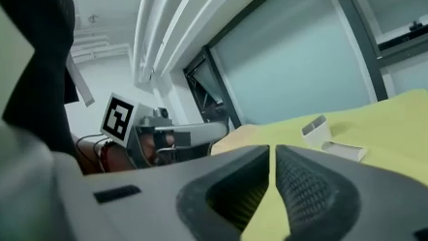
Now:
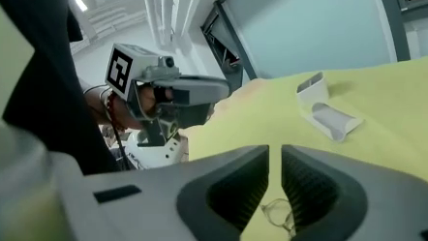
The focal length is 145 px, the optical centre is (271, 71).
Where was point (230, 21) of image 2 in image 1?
[217, 66]
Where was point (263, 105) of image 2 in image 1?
hidden
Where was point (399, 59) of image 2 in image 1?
[379, 98]
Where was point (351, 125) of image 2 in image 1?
[361, 154]
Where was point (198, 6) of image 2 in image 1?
[186, 48]
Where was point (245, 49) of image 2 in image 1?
[230, 94]
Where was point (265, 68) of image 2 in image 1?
[250, 114]
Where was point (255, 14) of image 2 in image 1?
[243, 61]
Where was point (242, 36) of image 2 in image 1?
[228, 81]
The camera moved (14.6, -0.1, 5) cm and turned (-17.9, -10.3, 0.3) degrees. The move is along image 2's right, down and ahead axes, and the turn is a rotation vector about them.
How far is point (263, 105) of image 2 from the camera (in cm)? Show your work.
Match in image 1: hidden, so can't triangulate
Depth ≈ 70.3 cm
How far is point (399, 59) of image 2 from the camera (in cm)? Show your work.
Match in image 1: (379, 98)
Lens distortion: too large to triangulate
Depth ≈ 66.8 cm
